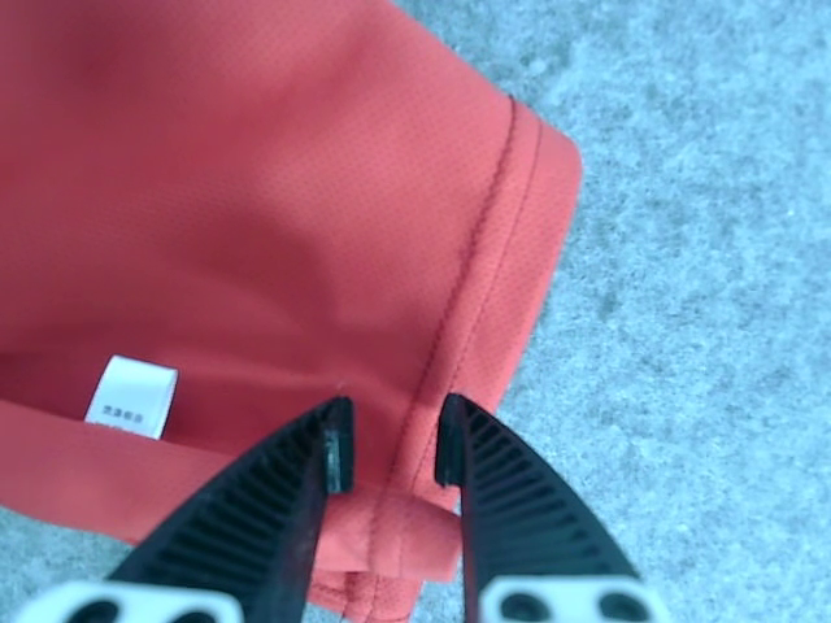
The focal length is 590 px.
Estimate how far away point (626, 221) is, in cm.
14.9
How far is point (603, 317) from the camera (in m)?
0.152
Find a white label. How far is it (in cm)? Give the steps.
Position in the image: (131, 395)
Opposite edges: (96, 387), (170, 405)
Size in the image = √((170 − 96)² + (405 − 387)²) = 76 px
Physical size ≈ 1.7 cm
Distance = focal length × physical size ÷ size in the image = 590 × 1.7 ÷ 76 = 13.2 cm
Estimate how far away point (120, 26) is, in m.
0.123
